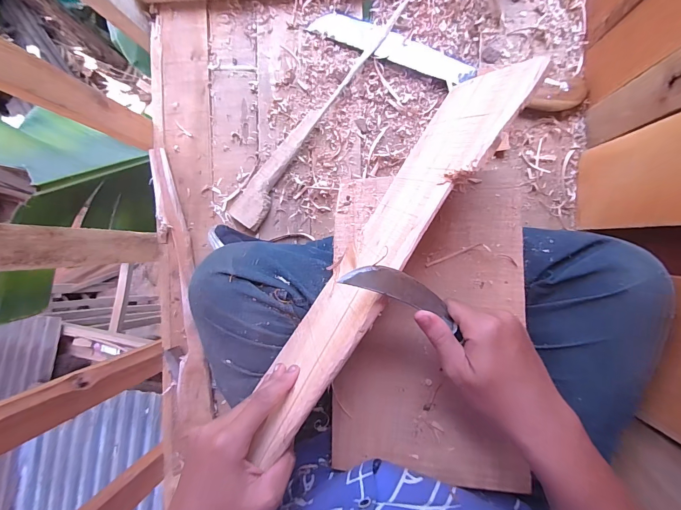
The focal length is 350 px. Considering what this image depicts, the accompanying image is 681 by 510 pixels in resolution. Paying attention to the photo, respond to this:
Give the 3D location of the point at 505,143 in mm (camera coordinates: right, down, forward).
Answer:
(251, -171, 526)

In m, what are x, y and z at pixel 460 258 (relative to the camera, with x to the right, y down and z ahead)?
(0.128, 0.003, 0.370)

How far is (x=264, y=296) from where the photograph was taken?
0.384 metres

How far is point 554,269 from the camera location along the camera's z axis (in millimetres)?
361

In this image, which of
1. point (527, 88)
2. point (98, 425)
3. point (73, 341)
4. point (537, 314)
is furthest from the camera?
point (73, 341)

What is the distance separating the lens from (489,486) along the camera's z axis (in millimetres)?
349

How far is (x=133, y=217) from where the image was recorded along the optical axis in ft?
3.384

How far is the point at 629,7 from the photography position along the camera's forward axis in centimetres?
42.3

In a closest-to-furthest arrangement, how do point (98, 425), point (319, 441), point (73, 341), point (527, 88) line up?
point (527, 88)
point (319, 441)
point (98, 425)
point (73, 341)

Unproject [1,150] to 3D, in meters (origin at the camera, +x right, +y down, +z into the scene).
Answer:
(-0.736, -0.228, 0.750)

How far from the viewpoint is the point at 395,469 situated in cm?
32.9

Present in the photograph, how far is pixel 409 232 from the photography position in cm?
28.5

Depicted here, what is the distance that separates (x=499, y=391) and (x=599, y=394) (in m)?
0.171

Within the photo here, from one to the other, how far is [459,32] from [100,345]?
1.883 metres

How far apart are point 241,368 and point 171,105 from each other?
48.1 cm

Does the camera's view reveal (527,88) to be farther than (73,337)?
No

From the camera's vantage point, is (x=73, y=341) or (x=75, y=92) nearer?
(x=75, y=92)

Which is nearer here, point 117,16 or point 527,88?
point 527,88

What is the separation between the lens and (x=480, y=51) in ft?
1.777

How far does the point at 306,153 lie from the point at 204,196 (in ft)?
0.646

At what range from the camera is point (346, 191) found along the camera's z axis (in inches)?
15.79

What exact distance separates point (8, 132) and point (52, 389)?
68.2 centimetres

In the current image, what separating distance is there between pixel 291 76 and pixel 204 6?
0.192 m
